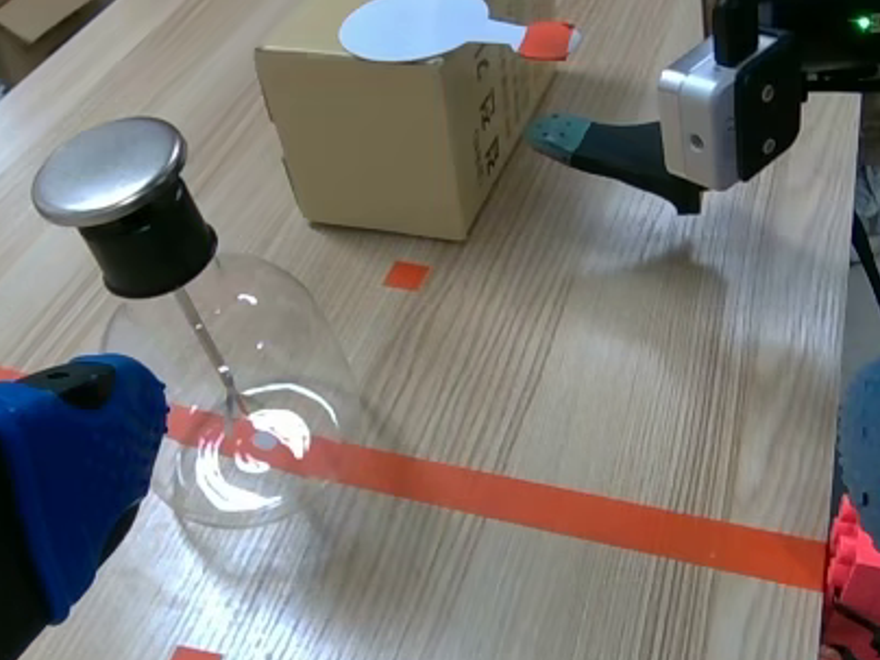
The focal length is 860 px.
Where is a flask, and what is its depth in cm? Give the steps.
Pixel: (238, 340)
Edge pixels: (121, 121), (288, 514)
Span in pixels = sqrt((288 - 121)^2 + (514 - 121)^2) = 427 px
Physical span ≈ 16.1 cm
Depth = focal length * physical span / span in pixels = 860 * 16.1 / 427 = 32.4 cm
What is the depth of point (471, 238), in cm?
45.0
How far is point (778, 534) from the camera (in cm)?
31.2
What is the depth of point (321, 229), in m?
0.475
